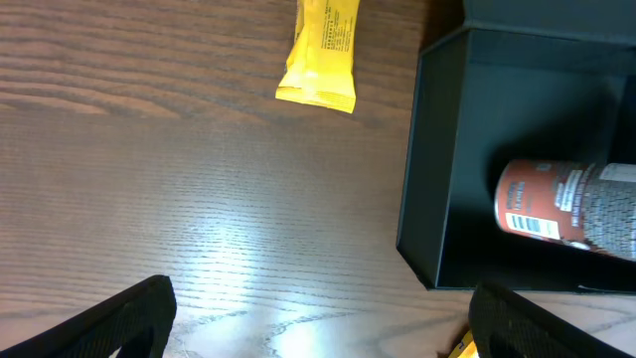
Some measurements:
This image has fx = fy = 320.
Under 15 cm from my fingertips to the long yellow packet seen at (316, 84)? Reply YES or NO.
NO

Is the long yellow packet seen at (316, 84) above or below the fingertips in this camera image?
above

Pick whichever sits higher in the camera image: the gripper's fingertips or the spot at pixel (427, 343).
the gripper's fingertips

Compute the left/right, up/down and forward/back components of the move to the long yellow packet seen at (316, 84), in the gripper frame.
left by 0.3 cm, up by 2.7 cm and forward by 19.4 cm

